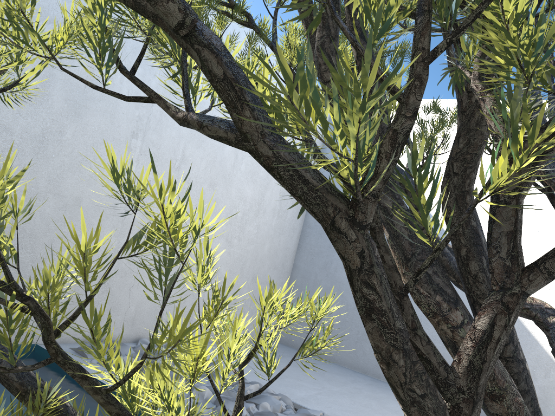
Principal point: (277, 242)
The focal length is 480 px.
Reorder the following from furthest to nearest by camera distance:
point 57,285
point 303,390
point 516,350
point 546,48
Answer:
1. point 303,390
2. point 546,48
3. point 516,350
4. point 57,285

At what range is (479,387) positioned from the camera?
23cm

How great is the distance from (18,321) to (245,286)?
440 cm

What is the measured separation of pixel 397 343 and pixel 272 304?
0.18 m

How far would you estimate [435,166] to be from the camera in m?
4.56

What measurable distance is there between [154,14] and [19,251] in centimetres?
300

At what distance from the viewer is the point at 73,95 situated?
292cm

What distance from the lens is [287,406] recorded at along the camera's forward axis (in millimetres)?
2927

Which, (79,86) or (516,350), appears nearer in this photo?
(516,350)

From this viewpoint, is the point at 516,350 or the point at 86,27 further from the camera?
the point at 516,350

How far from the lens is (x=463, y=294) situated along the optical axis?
4.23m

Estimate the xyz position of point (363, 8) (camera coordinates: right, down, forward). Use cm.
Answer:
(4, -10, 21)

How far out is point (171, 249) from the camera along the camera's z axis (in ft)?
0.93

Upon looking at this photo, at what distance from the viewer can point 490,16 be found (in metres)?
0.20

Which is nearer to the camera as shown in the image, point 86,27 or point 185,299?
point 86,27

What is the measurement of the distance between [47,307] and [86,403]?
7.77ft

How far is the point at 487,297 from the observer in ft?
0.77

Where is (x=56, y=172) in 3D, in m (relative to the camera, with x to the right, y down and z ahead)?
(-1.35, -0.43, 2.92)

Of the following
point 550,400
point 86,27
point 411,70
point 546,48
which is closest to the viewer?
point 411,70

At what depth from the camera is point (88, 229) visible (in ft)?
10.4

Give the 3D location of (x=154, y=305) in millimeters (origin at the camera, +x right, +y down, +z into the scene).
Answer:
(-959, 488, 3746)

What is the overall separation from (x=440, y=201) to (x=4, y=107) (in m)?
2.95

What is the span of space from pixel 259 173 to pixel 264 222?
1.63 feet
